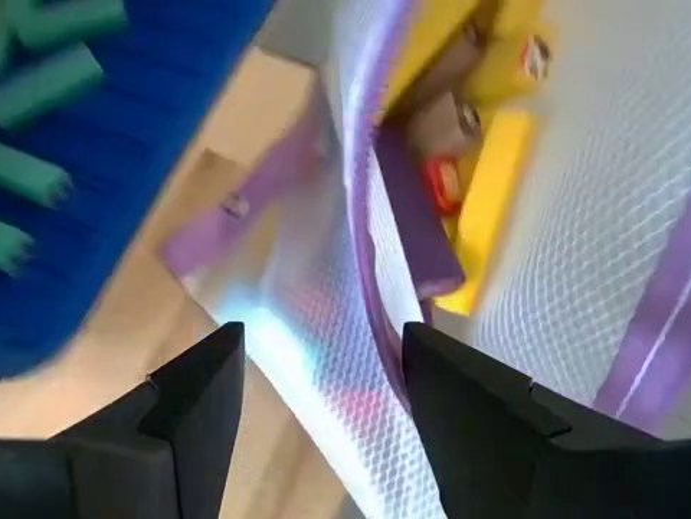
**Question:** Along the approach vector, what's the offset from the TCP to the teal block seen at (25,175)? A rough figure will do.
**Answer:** Roughly 19 centimeters

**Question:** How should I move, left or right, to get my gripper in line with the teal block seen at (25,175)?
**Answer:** Left

